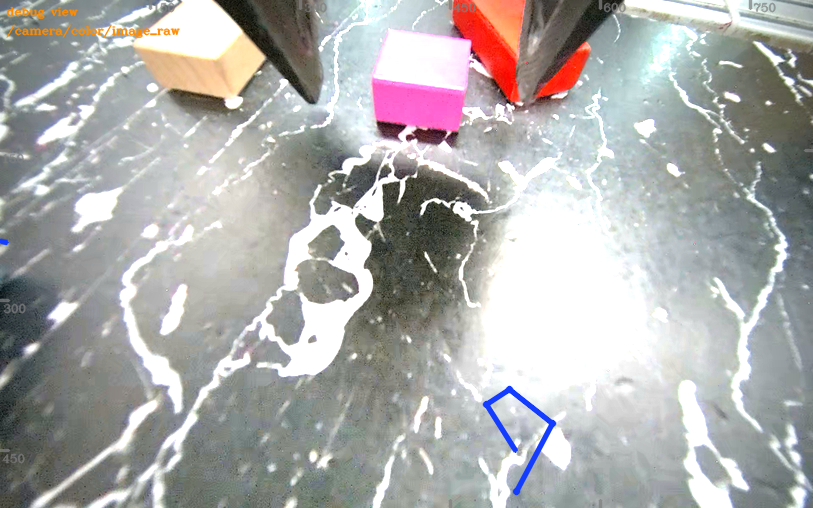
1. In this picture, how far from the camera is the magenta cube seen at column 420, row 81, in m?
Approx. 0.091 m.
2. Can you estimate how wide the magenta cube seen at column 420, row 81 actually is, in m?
Approx. 0.030 m.
